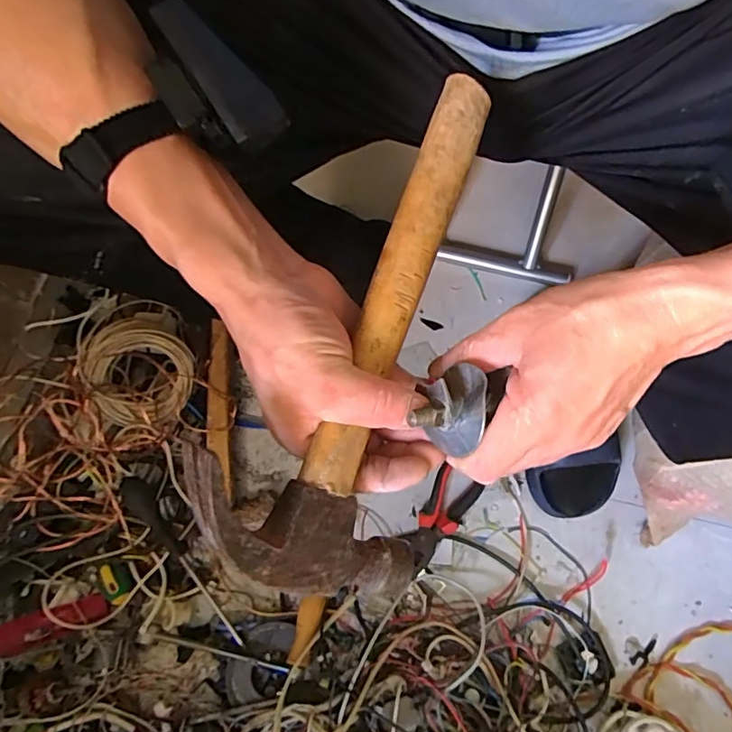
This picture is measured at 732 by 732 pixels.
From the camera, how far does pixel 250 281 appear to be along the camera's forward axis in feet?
0.911

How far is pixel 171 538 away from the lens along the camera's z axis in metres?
0.620

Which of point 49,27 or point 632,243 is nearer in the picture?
point 49,27

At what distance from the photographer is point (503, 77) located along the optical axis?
360 millimetres

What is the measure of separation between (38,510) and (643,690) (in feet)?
2.192

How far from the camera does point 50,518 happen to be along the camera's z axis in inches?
23.79

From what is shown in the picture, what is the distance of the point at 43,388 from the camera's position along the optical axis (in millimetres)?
667

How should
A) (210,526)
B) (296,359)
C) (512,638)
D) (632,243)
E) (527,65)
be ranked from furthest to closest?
(632,243)
(210,526)
(512,638)
(527,65)
(296,359)

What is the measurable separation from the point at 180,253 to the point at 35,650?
1.778 feet

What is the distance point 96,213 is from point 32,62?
100mm

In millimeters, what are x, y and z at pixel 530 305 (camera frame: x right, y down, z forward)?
(86, -30, 267)

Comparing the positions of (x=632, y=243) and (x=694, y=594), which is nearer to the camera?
(x=694, y=594)

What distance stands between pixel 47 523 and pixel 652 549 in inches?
26.76

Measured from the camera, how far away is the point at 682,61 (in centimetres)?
33.7

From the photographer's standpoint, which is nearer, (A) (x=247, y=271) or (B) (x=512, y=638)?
(A) (x=247, y=271)

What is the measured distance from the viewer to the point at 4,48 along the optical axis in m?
0.270

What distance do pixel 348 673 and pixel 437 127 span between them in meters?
0.533

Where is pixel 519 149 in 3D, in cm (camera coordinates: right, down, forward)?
(11.8, -16.2, 39.8)

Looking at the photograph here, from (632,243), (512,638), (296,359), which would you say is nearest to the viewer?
(296,359)

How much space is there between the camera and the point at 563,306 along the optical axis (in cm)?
25.3

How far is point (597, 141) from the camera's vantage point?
14.97 inches

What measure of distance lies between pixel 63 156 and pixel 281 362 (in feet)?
0.480

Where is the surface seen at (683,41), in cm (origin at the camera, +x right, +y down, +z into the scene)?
(21.0, -21.2, 33.6)
